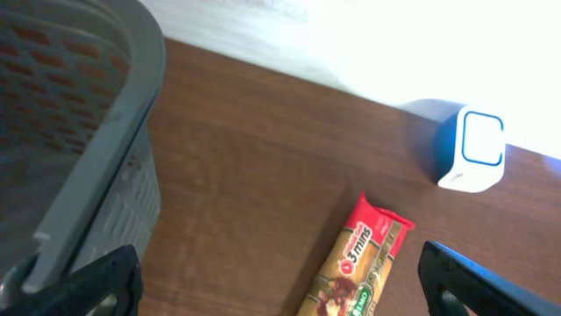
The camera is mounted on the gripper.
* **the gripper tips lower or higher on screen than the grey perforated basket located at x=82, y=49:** lower
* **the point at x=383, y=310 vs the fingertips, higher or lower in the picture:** lower
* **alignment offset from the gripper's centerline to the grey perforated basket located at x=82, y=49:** 157 millimetres left, then 52 millimetres up
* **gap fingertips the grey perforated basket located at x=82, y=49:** 235 millimetres
